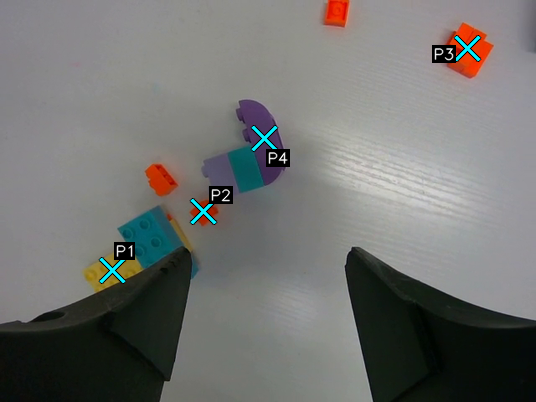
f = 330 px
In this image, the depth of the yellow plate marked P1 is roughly 276 mm.
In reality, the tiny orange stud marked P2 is 18 mm wide.
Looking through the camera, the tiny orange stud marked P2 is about 261 mm away.
